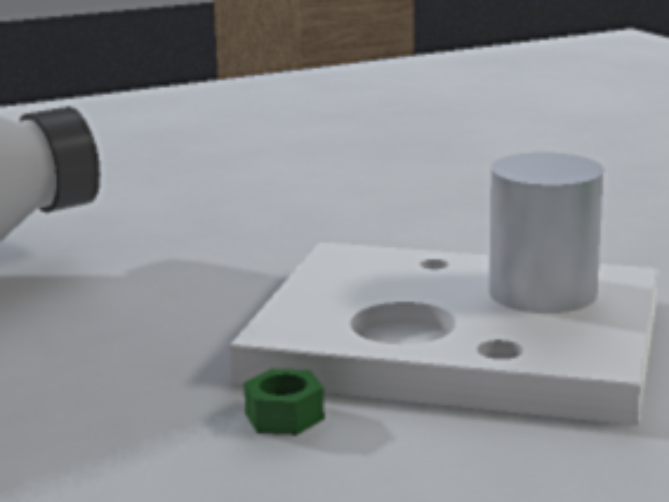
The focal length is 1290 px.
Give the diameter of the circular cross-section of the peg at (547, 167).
2.8 cm
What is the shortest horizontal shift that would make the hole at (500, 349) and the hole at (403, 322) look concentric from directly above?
2.8 cm
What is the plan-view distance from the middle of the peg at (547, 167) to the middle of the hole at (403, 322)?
4.1 cm
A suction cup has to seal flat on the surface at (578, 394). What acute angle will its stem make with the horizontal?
0°
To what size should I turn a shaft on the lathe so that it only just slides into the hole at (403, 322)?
2.6 cm
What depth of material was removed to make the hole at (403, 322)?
0.6 cm
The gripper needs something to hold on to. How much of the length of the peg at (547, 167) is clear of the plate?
3.4 cm
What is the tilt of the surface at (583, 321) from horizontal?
1°
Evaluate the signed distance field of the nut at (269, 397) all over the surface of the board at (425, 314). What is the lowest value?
0.6 cm
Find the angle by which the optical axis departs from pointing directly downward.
70°
